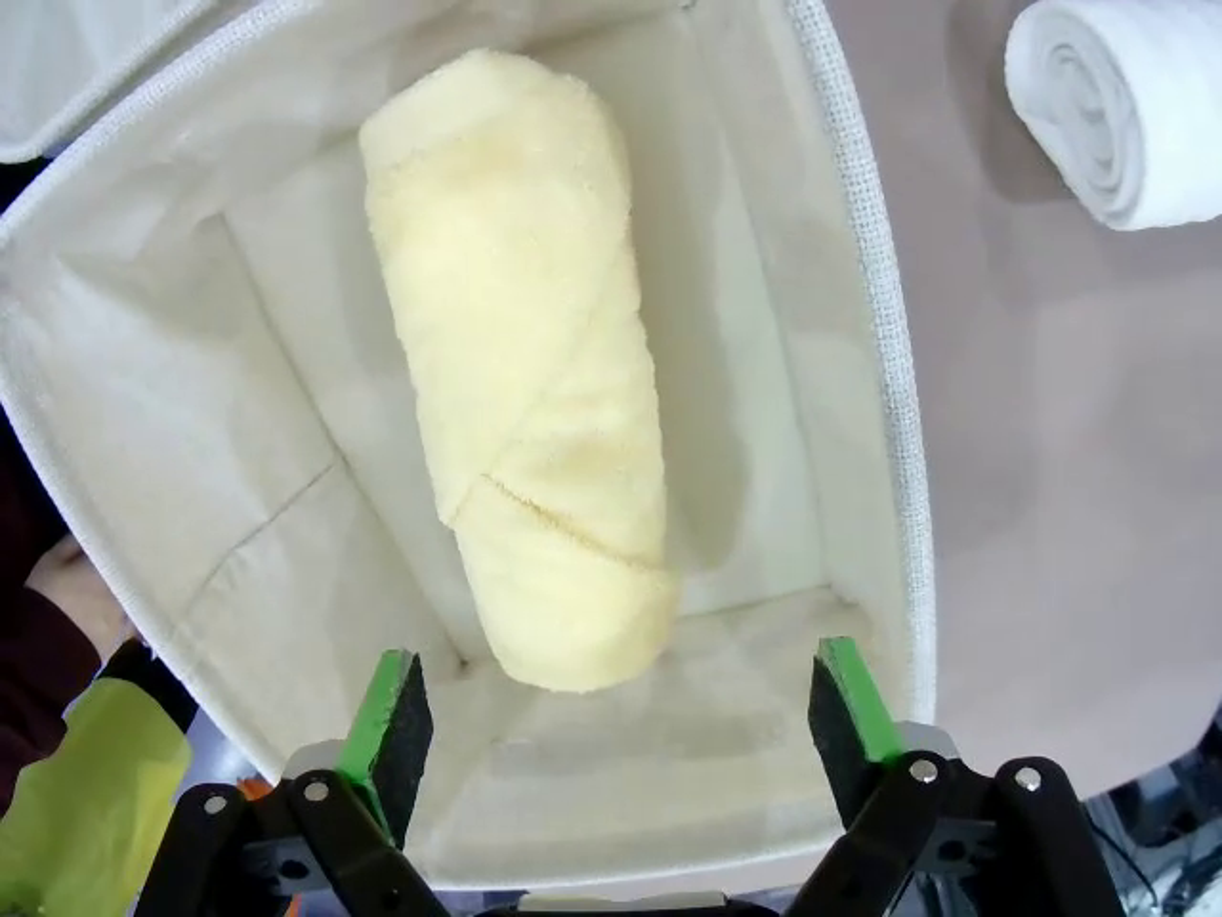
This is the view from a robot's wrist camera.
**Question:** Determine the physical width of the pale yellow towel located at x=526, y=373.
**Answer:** 0.079 metres, roughly.

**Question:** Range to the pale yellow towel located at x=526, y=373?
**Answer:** I'd estimate 0.210 metres.

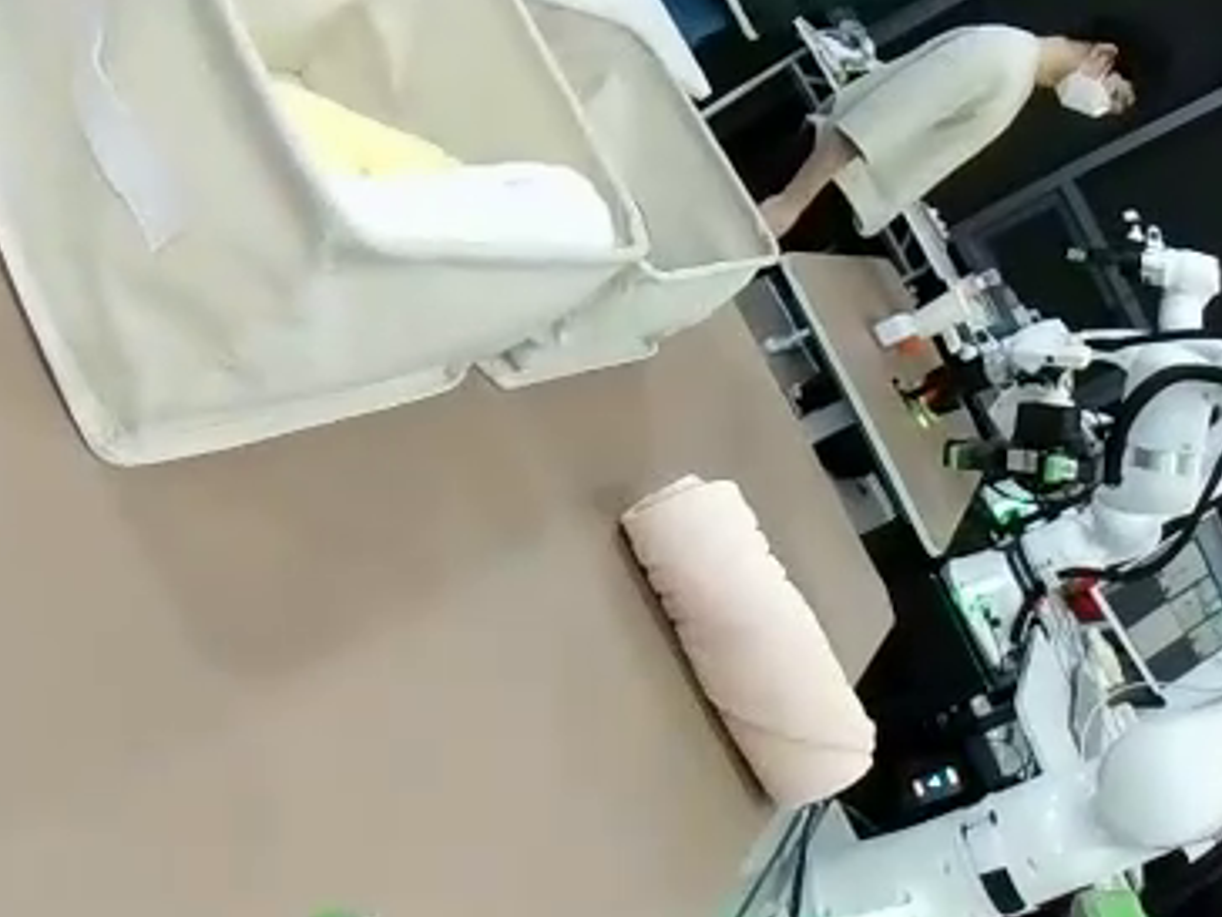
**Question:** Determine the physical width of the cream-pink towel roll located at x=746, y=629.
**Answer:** 0.082 metres, roughly.

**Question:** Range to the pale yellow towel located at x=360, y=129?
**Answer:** I'd estimate 0.526 metres.

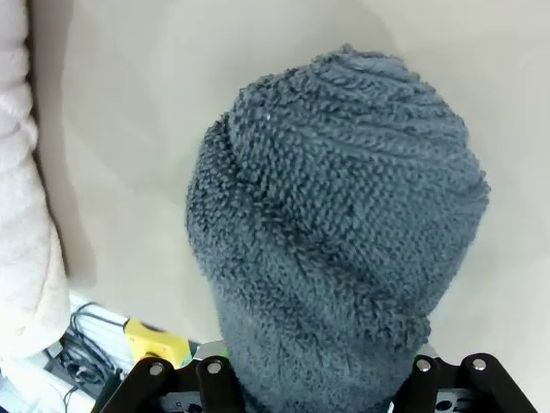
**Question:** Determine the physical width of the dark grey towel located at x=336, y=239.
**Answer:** 0.074 metres, roughly.

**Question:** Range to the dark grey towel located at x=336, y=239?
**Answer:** I'd estimate 0.083 metres.

